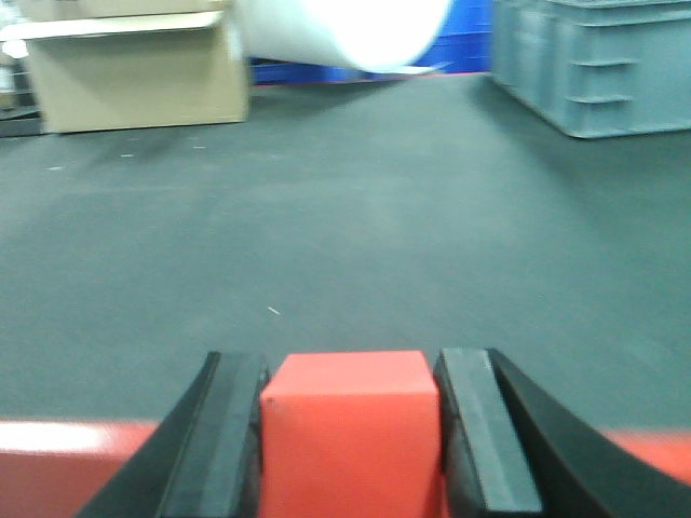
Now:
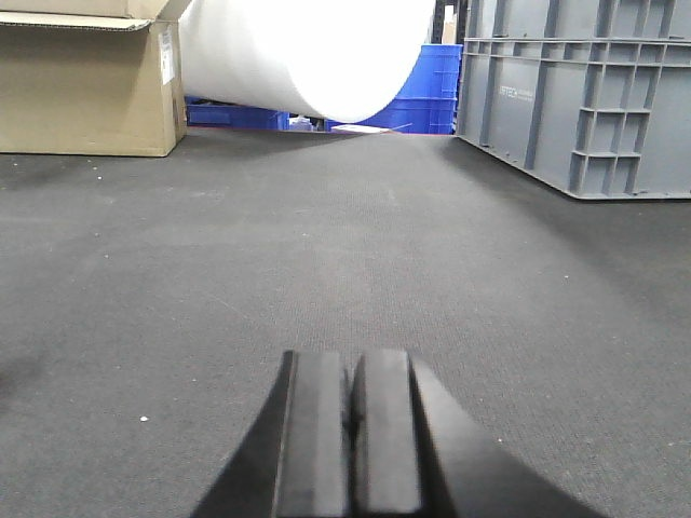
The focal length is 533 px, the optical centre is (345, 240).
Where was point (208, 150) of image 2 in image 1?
[274, 111]
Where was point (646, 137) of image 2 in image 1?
[634, 83]
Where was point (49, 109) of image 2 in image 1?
[149, 92]
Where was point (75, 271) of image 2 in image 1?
[205, 225]
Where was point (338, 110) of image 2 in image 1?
[380, 63]
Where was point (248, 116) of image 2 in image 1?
[302, 71]
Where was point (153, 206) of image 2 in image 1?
[243, 170]
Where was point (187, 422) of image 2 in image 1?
[296, 312]
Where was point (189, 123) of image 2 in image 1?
[255, 83]
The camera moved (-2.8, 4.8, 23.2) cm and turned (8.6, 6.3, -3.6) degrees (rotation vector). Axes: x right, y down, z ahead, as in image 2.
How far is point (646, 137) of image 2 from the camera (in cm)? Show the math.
In image 1: (634, 83)
Lens distortion: small
With the camera's turn undone = (634, 83) rotated by (-8.6, -6.3, 3.6) degrees = (561, 188)
Parallax in x = 561 - 646 = -85 px
Pixels from centre = 561 - 345 = 216 px
Depth = (focal length * move right - pixels from centre * move ahead) / parallax = (533 * (-2.8) - 216 * 23.2) / (-85) = (-1492.4 - 5011.2) / (-85) = -6503.6 / (-85) = 76.5 cm
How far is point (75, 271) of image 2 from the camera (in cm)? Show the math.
In image 1: (205, 225)
Lens distortion: small
With the camera's turn undone = (205, 225) rotated by (-8.6, -6.3, 3.6) degrees = (138, 295)
Parallax in x = 138 - 75 = 63 px
Pixels from centre = 138 - 345 = -207 px
Depth = (focal length * move right - pixels from centre * move ahead) / parallax = (533 * (-2.8) - (-207) * 23.2) / 63 = (-1492.4 - (-4802.4)) / 63 = 3310 / 63 = 52.5 cm
